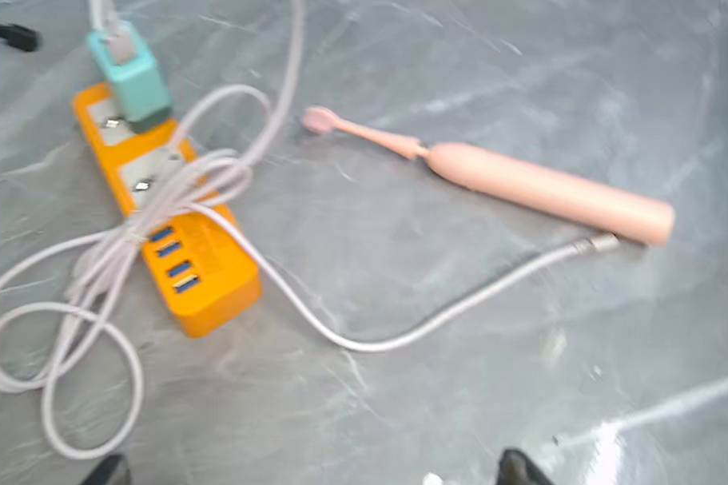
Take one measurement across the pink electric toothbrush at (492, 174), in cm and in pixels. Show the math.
True size: about 22.0 cm
Opposite edges: (302, 117), (672, 228)
Size in pixels = sqrt((672 - 302)^2 + (228 - 117)^2) = 386 px
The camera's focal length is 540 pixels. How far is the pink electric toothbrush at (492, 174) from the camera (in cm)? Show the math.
Depth = focal length * true size / size in pixels = 540 * 22.0 / 386 = 30.8 cm
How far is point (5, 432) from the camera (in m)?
0.264
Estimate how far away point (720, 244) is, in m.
0.317
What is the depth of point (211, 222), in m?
0.289
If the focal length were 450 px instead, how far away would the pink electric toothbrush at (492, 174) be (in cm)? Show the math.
Depth = focal length * true size / size in pixels = 450 * 22.0 / 386 = 25.6 cm
